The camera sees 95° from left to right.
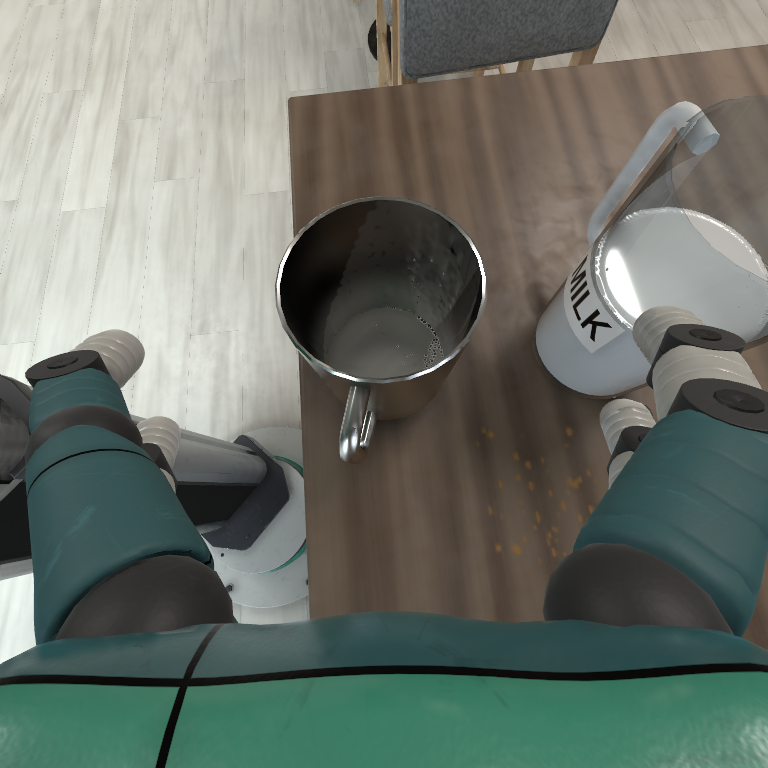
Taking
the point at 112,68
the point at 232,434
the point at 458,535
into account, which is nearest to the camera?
the point at 458,535

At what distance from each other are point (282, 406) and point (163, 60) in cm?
175.7

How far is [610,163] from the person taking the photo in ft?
1.359

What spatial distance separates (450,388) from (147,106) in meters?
2.004

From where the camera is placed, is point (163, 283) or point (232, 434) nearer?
point (232, 434)

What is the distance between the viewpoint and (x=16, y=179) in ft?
4.655

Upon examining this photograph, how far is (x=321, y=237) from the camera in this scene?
0.806ft

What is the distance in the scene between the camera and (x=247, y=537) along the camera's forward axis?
0.860m

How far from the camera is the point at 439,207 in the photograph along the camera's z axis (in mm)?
403

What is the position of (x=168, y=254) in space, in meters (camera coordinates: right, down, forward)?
(-0.795, -0.478, 1.294)

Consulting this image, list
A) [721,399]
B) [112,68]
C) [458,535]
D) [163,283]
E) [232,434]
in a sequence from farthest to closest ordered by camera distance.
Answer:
[112,68]
[163,283]
[232,434]
[458,535]
[721,399]

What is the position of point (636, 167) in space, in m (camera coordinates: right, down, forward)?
(0.189, -0.162, 0.262)

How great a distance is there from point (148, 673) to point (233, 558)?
0.991 meters

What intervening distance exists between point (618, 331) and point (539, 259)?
0.179 meters

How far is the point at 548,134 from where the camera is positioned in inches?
16.92

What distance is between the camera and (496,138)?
430 millimetres

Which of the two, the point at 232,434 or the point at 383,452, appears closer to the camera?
the point at 383,452

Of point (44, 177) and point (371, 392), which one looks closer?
point (371, 392)

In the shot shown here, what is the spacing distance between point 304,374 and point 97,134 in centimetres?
190.5

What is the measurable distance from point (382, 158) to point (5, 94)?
2.274m

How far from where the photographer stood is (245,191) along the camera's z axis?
1367mm

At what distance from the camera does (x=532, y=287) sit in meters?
0.370

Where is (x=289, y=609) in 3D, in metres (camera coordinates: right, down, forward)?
(-0.257, 0.613, 0.952)
